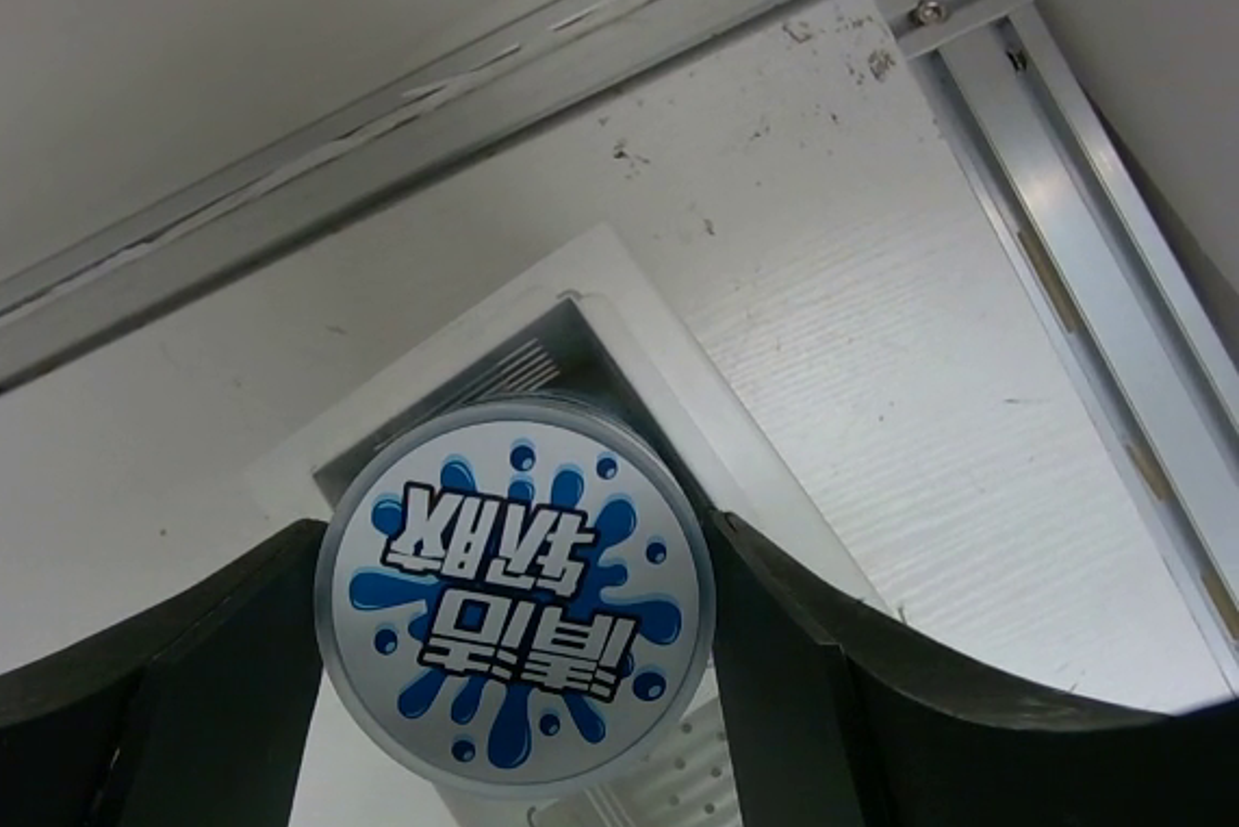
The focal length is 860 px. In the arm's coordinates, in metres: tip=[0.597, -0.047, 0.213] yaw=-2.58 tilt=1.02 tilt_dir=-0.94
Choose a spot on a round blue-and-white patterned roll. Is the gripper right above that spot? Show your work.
Round blue-and-white patterned roll: at (517, 611)
Going straight down, the gripper lands at: (519, 534)
Error right in the image ≈ 0.003 m
Error up in the image ≈ -0.011 m
Image right, in the arm's axes = (cos(yaw), sin(yaw)) = (cos(-2.58), sin(-2.58)) = (-0.846, -0.533)
Image up, in the arm's axes = (-sin(yaw), cos(yaw)) = (0.533, -0.846)
Move = error right · image right + error up · image up = 0.003 · (-0.846, -0.533) + (-0.011) · (0.533, -0.846) = (-0.008, 0.008) m
Goal = tip + move = (0.597, -0.047) + (-0.008, 0.008) = (0.589, -0.039) m
Distance to move = √((-0.008)² + 0.008²) = 0.011 m
Lined up (within 0.02 m)? 0.011 < 0.02, so yes
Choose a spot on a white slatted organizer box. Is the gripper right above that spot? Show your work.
White slatted organizer box: at (714, 437)
Going straight down, the gripper lands at: (519, 534)
Error right in the image ≈ 0.037 m
Error up in the image ≈ 0.022 m
Image right, in the arm's axes = (cos(yaw), sin(yaw)) = (cos(-2.58), sin(-2.58)) = (-0.846, -0.533)
Image up, in the arm's axes = (-sin(yaw), cos(yaw)) = (0.533, -0.846)
Move = error right · image right + error up · image up = 0.037 · (-0.846, -0.533) + 0.022 · (0.533, -0.846) = (-0.020, -0.038) m
Goal = tip + move = (0.597, -0.047) + (-0.020, -0.038) = (0.577, -0.085) m
Distance to move = √((-0.020)² + (-0.038)²) = 0.043 m
Lined up (within 0.02 m)? 0.043 ≥ 0.02, so no
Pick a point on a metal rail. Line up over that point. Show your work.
Metal rail: at (1066, 222)
Going straight down, the gripper lands at: (519, 534)
Error right in the image ≈ 0.180 m
Error up in the image ≈ 0.117 m
Image right, in the arm's axes = (cos(yaw), sin(yaw)) = (cos(-2.58), sin(-2.58)) = (-0.846, -0.533)
Image up, in the arm's axes = (-sin(yaw), cos(yaw)) = (0.533, -0.846)
Move = error right · image right + error up · image up = 0.180 · (-0.846, -0.533) + 0.117 · (0.533, -0.846) = (-0.090, -0.195) m
Goal = tip + move = (0.597, -0.047) + (-0.090, -0.195) = (0.507, -0.242) m
Distance to move = √((-0.090)² + (-0.195)²) = 0.215 m
Lined up to begin with (within 0.02 m)? 0.215 ≥ 0.02, so no
